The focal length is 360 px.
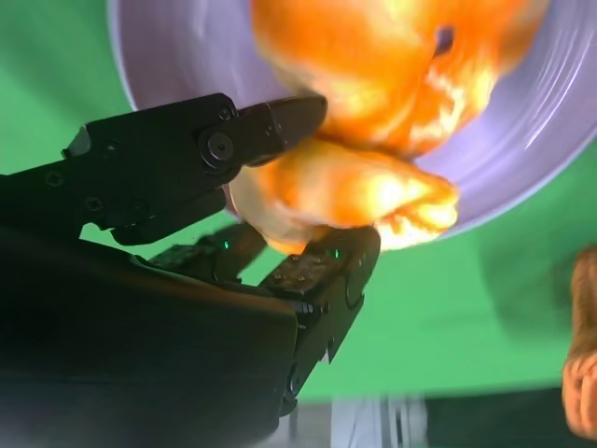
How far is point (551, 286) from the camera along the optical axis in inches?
10.67

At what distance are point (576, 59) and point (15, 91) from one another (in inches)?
9.87

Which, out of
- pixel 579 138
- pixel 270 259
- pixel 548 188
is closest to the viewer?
pixel 579 138

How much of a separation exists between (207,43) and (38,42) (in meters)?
0.081

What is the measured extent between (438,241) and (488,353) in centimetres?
20.6

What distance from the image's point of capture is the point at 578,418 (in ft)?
0.845

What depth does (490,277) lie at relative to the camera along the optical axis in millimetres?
269

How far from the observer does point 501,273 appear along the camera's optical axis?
0.264 meters

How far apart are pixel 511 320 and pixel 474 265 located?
3.92 inches

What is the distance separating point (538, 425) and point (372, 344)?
54.8 cm

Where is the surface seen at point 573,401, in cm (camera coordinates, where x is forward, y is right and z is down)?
(23.8, 17.9, 11.8)

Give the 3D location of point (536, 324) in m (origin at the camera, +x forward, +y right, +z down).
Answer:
(0.317, 0.206, 0.090)

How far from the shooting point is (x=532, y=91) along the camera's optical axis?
0.154 meters

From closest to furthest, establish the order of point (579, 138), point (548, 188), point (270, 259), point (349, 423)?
point (579, 138), point (548, 188), point (270, 259), point (349, 423)

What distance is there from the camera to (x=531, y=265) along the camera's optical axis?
0.833ft

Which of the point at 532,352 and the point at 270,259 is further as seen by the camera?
the point at 532,352

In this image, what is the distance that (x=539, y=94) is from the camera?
0.504ft

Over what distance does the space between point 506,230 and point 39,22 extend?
0.266 meters

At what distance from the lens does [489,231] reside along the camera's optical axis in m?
0.231

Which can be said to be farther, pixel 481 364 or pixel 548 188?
pixel 481 364

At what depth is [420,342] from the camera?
0.363 m

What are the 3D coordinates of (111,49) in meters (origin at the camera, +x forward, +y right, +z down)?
(0.158, -0.085, -0.076)

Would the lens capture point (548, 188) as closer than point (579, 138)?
No
